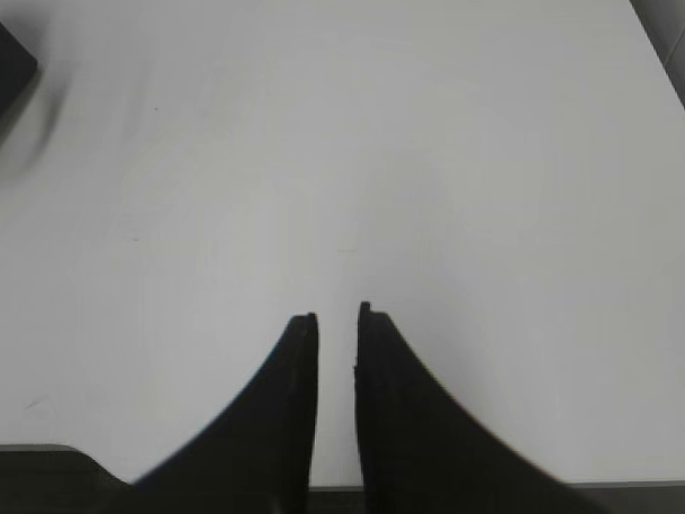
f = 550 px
camera depth of the point at [272, 101] = 467 millimetres
sensor-to-bag at [0, 66] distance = 430 millimetres
depth of the point at [326, 55] = 497 millimetres
